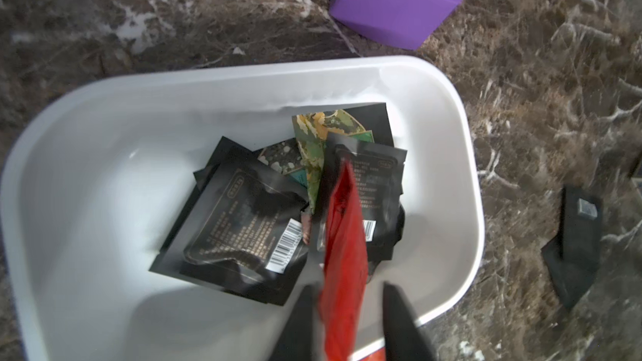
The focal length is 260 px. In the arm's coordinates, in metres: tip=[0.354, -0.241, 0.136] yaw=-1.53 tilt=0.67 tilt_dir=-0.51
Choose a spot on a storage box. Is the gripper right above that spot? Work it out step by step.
Storage box: pixel (91, 205)
Where the gripper would land: (298, 237)
Error right in the picture ~ -0.115 m
Error up in the picture ~ 0.026 m
Picture right, in the arm's axes = (cos(yaw), sin(yaw)) = (cos(-1.53), sin(-1.53)) = (0.041, -0.999)
Picture up, in the arm's axes = (-sin(yaw), cos(yaw)) = (0.999, 0.041)
Move = error right * picture right + error up * picture up = -0.115 * (0.041, -0.999) + 0.026 * (0.999, 0.041) = (0.021, 0.116) m
Goal = tip + move = (0.354, -0.241) + (0.021, 0.116) = (0.375, -0.125) m
Length of the move = sqrt(0.021**2 + 0.116**2) = 0.118 m
Lined up (within 0.02 m)? 0.118 >= 0.02, so no
